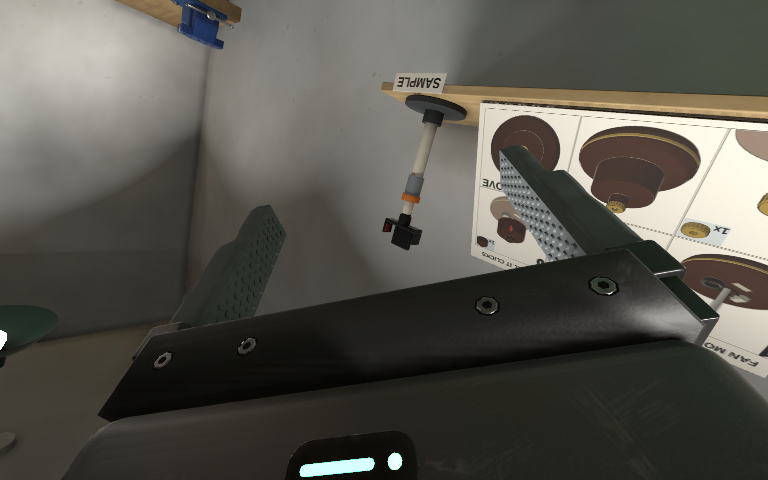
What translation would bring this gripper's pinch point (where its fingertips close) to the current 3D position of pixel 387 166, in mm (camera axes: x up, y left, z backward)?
(185, -10, -716)

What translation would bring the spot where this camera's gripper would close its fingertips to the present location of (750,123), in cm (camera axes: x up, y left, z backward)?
(9.1, -35.4, -14.6)

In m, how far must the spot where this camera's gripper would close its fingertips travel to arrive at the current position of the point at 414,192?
0.471

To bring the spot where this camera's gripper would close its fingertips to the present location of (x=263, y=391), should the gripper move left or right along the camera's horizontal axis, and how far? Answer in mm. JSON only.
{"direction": "left", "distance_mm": 22}

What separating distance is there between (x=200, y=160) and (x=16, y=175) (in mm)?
733

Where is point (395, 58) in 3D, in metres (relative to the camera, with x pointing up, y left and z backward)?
(0.497, -0.031, -0.844)

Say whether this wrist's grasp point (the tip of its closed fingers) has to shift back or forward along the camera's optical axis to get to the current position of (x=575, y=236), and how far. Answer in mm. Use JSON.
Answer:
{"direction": "back", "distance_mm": 66}

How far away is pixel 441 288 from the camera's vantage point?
0.065 m

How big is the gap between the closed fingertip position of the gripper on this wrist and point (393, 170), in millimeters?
722

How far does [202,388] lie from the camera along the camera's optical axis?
0.198 feet

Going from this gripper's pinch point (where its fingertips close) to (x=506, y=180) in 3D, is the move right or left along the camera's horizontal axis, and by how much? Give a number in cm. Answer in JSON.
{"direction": "right", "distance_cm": 5.4}

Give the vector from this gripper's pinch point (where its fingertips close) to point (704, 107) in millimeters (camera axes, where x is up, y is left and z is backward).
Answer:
(111, -321, -157)

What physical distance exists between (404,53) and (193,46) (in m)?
1.459

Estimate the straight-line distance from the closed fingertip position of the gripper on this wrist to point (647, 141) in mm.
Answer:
381

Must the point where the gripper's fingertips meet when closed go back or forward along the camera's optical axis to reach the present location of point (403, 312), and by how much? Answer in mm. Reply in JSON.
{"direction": "back", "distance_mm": 89}

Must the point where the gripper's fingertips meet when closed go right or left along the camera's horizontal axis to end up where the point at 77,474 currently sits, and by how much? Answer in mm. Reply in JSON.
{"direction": "left", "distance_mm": 52}

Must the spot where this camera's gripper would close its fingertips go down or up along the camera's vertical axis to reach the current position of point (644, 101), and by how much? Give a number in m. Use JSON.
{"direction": "up", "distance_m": 0.130}

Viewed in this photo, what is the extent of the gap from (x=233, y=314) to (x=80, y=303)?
226.7 cm

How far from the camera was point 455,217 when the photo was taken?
2.394ft

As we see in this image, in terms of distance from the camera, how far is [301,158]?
1.142 meters
